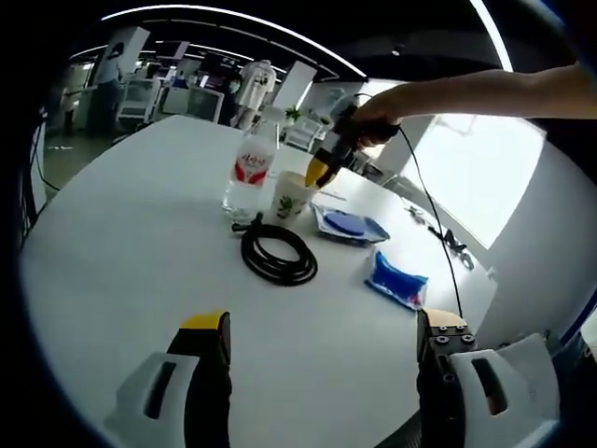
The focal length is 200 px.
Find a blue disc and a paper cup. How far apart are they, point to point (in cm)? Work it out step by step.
Blue disc: pixel (351, 224), depth: about 45.7 cm
Paper cup: pixel (293, 196), depth: about 30.9 cm
Gap across the image: about 12.4 cm
Depth gap = 45.7 - 30.9 = 14.8 cm
Straight-line distance = sqrt(gap across the image^2 + depth gap^2) = sqrt(12.4^2 + 14.8^2) = 19.3 cm
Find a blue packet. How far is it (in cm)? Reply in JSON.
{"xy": [407, 288], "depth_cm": 33.5}
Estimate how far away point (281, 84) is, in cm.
416.8
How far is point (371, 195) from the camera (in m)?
0.96
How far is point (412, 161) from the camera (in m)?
2.64
